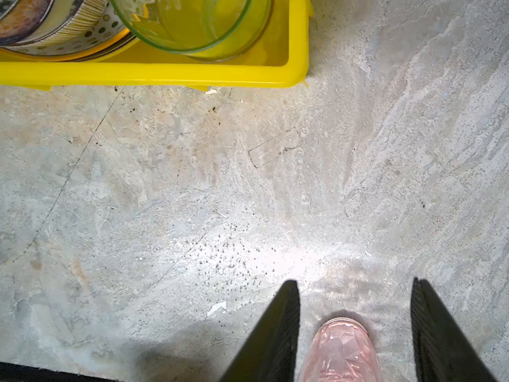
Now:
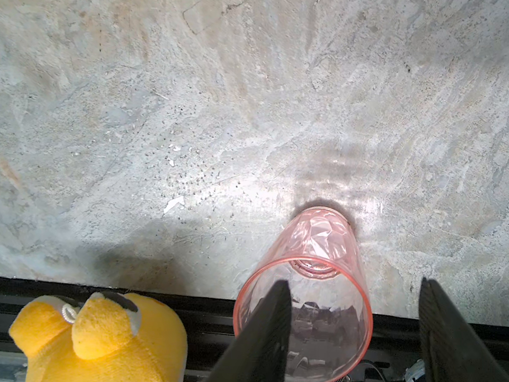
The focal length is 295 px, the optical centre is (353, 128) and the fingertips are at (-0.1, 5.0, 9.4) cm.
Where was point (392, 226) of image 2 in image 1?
[406, 338]
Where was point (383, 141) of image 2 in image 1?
[401, 263]
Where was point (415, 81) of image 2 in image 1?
[428, 215]
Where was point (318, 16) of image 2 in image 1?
[355, 160]
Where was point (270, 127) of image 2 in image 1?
[307, 245]
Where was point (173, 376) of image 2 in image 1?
out of view
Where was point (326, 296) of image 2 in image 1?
out of view
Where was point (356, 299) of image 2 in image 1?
out of view
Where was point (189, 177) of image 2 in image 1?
[234, 285]
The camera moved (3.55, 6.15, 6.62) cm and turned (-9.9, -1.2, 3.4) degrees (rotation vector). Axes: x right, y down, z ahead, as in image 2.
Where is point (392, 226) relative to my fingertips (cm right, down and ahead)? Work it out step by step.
Same point in image 1: (406, 338)
Lens distortion: small, but non-square pixels can throw off triangulation
Depth ~ 26.2 cm
Right of the camera ~ 3.4 cm
Down from the camera ~ 8.1 cm
From the fingertips = (right, down, depth) - fingertips = (3.4, 8.1, 26.2) - (-0.1, 5.0, 9.4) = (3.5, 3.1, 16.8) cm
Is that point where the fingertips would close? no
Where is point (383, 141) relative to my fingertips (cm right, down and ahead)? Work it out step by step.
Same point in image 1: (401, 263)
Lens distortion: small, but non-square pixels can throw off triangulation
Depth ~ 24.9 cm
Right of the camera = (x - centre x) * depth / focal length = (383 - 353) * 24.9 / 295 = 2.5 cm
Down from the camera = (y - centre y) * depth / focal length = (141 - 128) * 24.9 / 295 = 1.1 cm
From the fingertips = (right, down, depth) - fingertips = (2.5, 1.1, 24.9) - (-0.1, 5.0, 9.4) = (2.6, -3.9, 15.5) cm
Is that point where the fingertips would close? no
